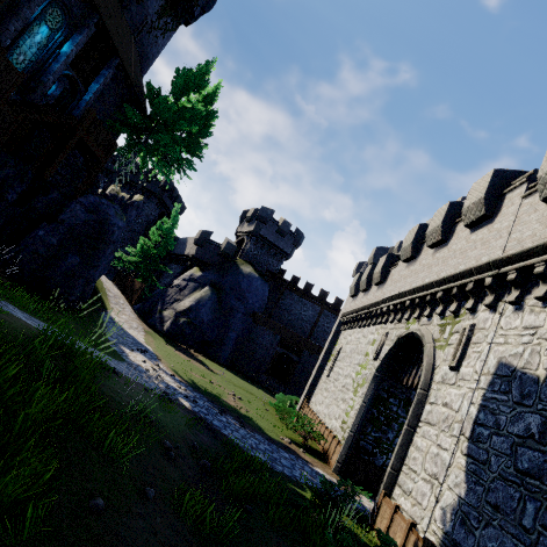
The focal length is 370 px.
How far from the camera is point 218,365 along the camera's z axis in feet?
105

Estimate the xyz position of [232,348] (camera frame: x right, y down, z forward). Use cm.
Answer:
(-400, 715, 3626)

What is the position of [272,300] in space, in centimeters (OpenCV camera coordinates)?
(-25, 312, 4551)

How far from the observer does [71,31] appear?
1732 centimetres

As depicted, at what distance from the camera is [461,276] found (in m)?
12.9

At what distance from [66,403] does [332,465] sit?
14.3 meters

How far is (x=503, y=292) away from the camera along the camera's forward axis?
35.9 ft

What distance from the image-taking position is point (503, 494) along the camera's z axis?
7.84 m

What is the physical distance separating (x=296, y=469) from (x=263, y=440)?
1.95m

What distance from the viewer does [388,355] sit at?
17010 mm

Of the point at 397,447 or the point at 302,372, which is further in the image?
the point at 302,372

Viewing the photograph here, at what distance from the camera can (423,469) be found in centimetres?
1074

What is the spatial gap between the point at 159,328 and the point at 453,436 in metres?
28.6

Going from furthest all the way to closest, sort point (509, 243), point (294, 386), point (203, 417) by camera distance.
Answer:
point (294, 386) > point (203, 417) > point (509, 243)

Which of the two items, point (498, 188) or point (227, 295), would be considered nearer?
point (498, 188)

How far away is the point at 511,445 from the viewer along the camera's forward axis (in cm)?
819

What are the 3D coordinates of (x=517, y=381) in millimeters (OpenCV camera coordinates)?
(5489, 2407, 8856)

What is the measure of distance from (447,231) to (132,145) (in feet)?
60.4

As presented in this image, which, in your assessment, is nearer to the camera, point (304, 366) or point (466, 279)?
point (466, 279)

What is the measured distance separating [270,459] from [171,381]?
5.79 meters

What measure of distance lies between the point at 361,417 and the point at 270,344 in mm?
21187

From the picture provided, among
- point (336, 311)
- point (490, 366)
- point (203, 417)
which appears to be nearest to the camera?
point (490, 366)

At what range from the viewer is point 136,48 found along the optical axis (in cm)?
2456
